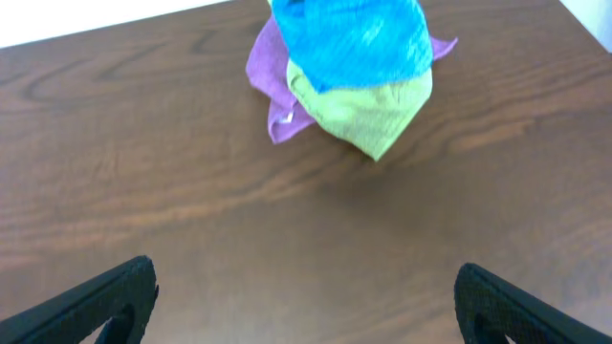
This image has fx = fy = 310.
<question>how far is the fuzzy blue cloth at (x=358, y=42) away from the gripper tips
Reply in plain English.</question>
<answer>I'd put it at 11.1 inches.</answer>
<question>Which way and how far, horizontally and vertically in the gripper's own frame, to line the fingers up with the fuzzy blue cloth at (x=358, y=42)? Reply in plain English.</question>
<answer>Move the gripper 2.1 inches right and 2.3 inches up.</answer>
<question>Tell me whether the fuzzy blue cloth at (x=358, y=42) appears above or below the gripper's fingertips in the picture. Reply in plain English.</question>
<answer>In the picture, the fuzzy blue cloth at (x=358, y=42) is above the gripper's fingertips.</answer>
